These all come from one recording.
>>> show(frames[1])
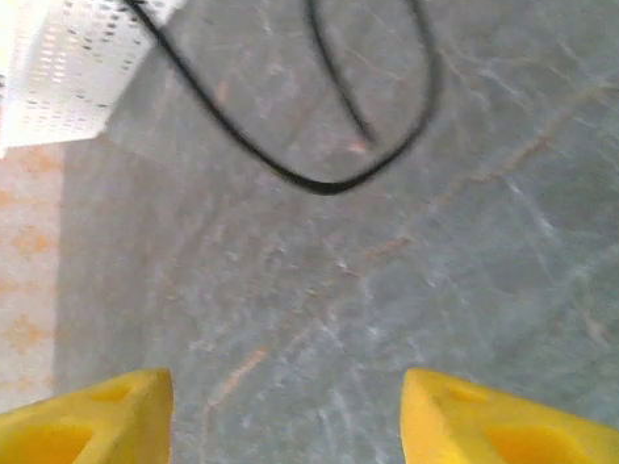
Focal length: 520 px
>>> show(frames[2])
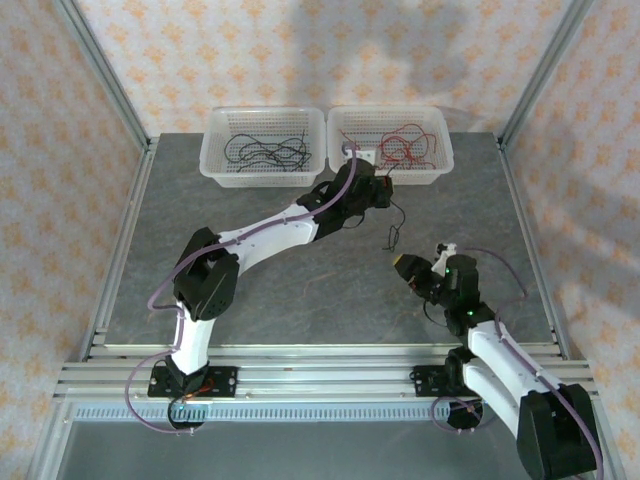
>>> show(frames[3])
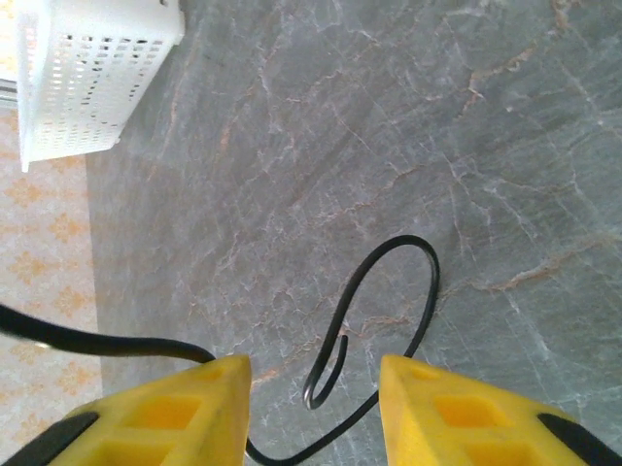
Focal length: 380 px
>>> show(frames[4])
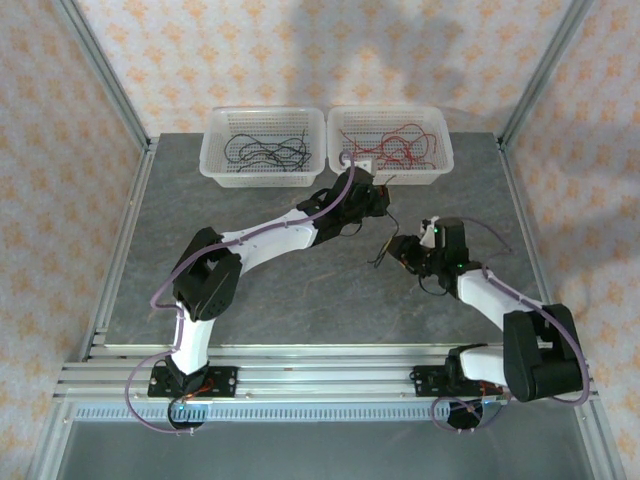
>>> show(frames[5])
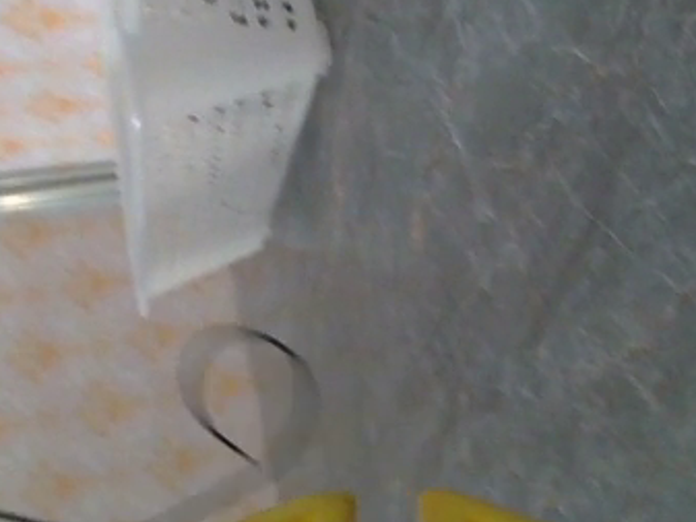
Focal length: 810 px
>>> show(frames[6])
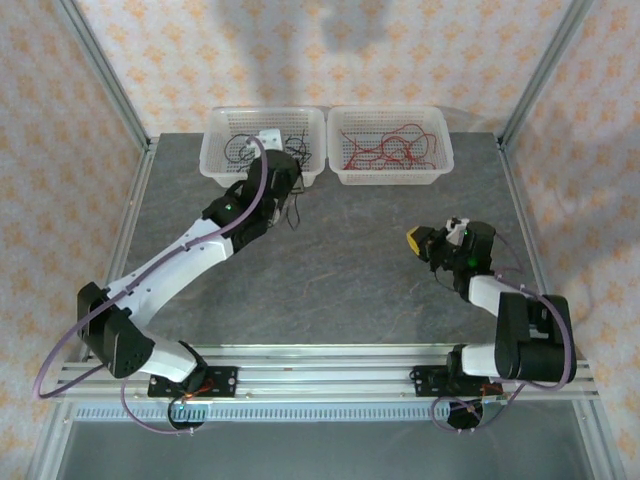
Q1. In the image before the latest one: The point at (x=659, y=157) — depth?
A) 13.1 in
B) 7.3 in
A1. B)

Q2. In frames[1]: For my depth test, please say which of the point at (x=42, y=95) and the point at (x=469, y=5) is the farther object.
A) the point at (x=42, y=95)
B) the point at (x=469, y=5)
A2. A)

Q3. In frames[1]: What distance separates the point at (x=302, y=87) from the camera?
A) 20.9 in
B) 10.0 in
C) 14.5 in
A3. B)

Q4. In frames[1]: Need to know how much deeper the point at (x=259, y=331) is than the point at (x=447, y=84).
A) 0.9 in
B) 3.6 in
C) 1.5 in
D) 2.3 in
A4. B)

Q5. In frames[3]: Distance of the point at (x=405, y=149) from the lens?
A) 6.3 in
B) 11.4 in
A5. A)

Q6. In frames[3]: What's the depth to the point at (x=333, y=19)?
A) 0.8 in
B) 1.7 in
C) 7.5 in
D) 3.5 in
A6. C)

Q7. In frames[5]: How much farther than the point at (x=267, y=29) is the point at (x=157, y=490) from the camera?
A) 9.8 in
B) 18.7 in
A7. B)

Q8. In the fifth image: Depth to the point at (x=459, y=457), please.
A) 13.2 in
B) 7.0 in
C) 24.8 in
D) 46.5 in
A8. A)

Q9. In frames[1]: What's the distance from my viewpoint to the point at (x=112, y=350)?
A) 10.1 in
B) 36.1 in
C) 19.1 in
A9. C)

